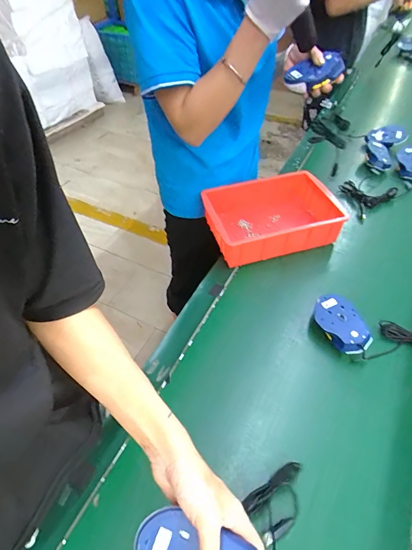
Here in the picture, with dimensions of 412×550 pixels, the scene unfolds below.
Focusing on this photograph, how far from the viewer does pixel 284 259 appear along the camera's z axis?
76.4 cm

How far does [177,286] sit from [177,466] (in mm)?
690

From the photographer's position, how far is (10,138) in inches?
8.36

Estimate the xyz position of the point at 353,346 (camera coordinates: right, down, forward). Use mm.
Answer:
(254, 123, 564)

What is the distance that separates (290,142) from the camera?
249.6 centimetres

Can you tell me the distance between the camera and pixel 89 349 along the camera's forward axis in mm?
354

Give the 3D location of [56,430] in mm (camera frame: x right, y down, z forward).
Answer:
(-163, 169, 356)

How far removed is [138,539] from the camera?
307 mm

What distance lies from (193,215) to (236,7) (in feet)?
1.340

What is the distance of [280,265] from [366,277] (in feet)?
0.601

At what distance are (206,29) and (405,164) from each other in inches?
26.88

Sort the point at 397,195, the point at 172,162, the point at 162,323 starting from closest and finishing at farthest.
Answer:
the point at 172,162 → the point at 397,195 → the point at 162,323

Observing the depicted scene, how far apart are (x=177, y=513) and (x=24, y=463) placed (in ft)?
0.506

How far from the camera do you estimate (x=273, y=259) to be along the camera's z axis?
0.771 meters

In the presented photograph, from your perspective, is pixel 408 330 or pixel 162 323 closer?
pixel 408 330

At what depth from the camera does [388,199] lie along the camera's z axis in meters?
0.874

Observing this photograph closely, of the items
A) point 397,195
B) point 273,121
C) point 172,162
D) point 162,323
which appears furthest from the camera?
point 273,121

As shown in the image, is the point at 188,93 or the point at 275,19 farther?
the point at 188,93

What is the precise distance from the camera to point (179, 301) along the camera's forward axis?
1.022 metres

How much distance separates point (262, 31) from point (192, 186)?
0.350 meters

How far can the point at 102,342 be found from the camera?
36.3 centimetres

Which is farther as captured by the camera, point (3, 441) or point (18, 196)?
point (3, 441)

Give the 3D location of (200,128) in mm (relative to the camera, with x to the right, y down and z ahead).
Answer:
(-11, -276, 618)
